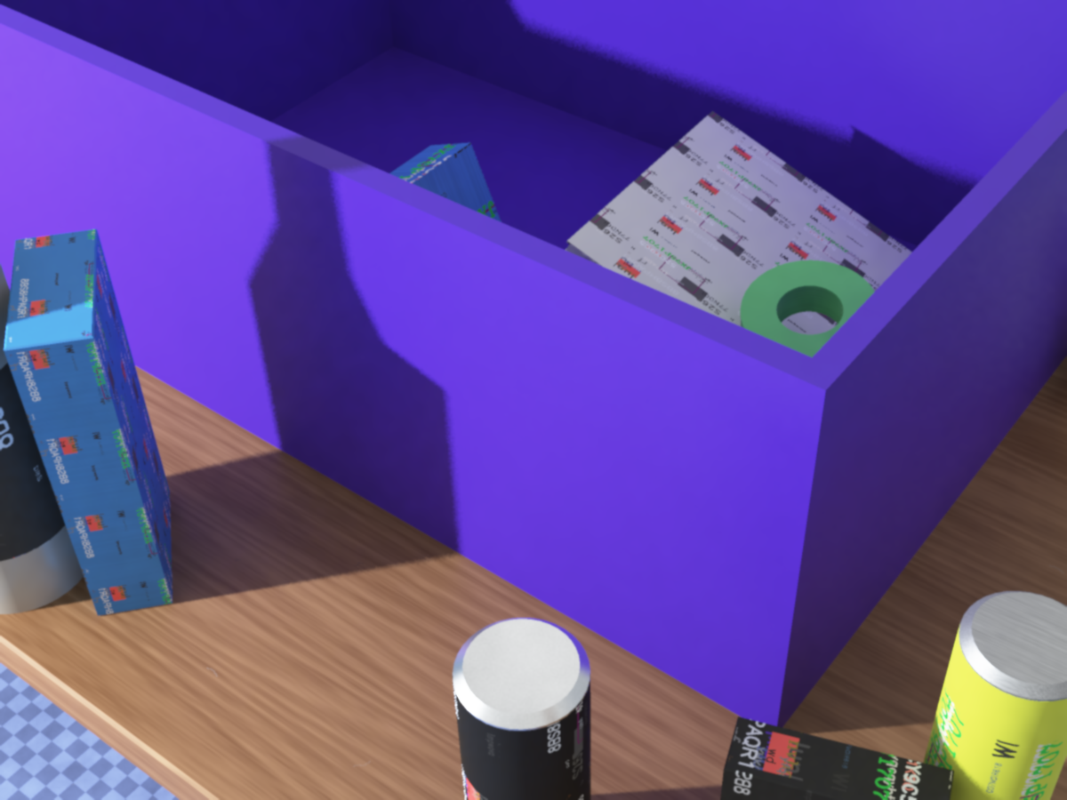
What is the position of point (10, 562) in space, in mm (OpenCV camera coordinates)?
(-263, 82, 736)

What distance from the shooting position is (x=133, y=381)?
0.746 metres

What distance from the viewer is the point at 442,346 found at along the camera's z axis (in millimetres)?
684

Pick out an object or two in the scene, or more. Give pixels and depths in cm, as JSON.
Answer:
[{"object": "box", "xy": [90, 418], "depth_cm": 67.0}]

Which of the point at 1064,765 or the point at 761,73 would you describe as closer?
the point at 1064,765

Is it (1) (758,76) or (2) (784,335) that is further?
(1) (758,76)

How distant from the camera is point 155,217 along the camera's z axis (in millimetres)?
786

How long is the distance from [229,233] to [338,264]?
0.261 ft

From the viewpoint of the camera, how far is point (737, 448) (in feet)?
1.947

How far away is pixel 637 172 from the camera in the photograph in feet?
3.420

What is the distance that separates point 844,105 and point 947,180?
0.082 m

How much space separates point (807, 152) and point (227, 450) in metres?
0.432

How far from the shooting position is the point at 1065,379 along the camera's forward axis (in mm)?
873

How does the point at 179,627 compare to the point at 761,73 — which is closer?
the point at 179,627

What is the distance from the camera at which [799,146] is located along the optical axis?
984 millimetres

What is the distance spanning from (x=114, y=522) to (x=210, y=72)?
43.4 cm

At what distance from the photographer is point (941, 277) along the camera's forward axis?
0.606 metres

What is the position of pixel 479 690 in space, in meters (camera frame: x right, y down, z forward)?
(-0.020, 0.110, 0.553)
